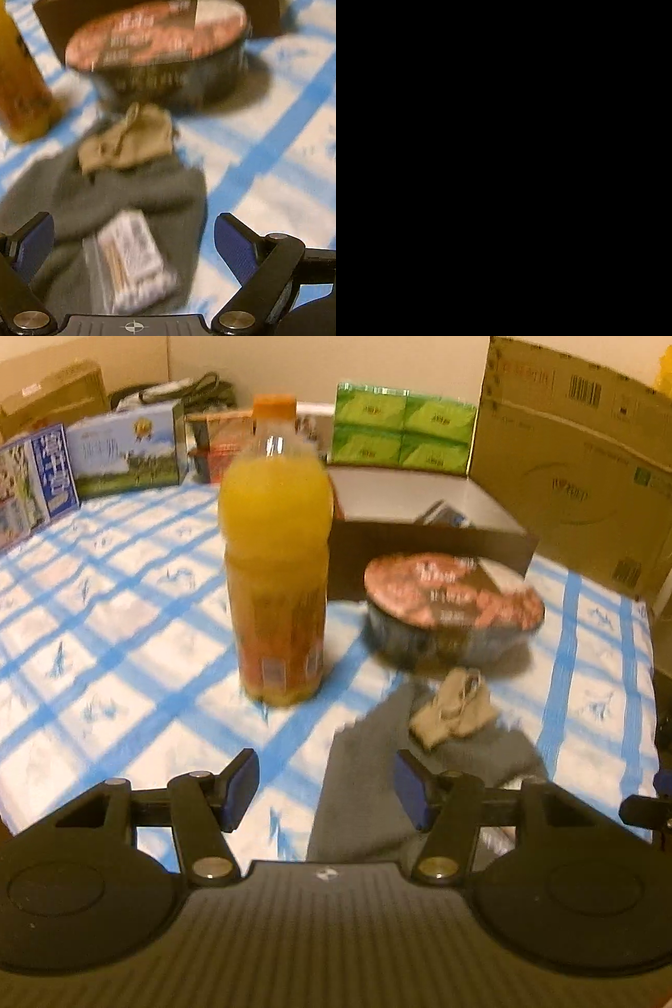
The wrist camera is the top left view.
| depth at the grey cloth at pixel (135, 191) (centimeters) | 30.6 |
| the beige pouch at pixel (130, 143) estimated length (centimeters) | 10.2 |
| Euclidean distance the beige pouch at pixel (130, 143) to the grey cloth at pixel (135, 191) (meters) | 0.055 |
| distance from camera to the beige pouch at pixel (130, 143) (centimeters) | 34.2 |
